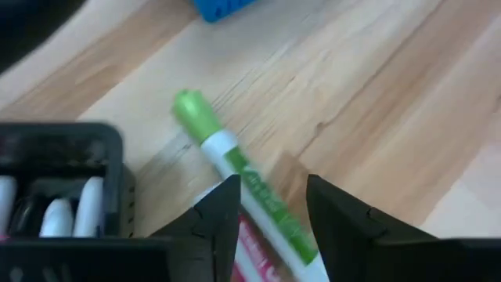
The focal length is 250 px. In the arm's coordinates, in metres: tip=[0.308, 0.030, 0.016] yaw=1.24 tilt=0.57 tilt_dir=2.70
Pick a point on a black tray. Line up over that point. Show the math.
Black tray: at (63, 188)
Where the gripper would land: (270, 188)
Offset right in the image ≈ -0.104 m
Offset up in the image ≈ 0.000 m
Image right, in the arm's axes = (cos(yaw), sin(yaw)) = (cos(1.24), sin(1.24)) = (0.325, 0.946)
Image up, in the arm's axes = (-sin(yaw), cos(yaw)) = (-0.946, 0.325)
Move = offset right * image right + offset up * image up = -0.104 * (0.325, 0.946) + 0.000 * (-0.946, 0.325) = (-0.034, -0.098) m
Target = tip + move = (0.308, 0.030) + (-0.034, -0.098) = (0.274, -0.068) m
Distance to move = sqrt((-0.034)^2 + (-0.098)^2) = 0.104 m
Lined up already (within 0.02 m)? 0.104 >= 0.02, so no
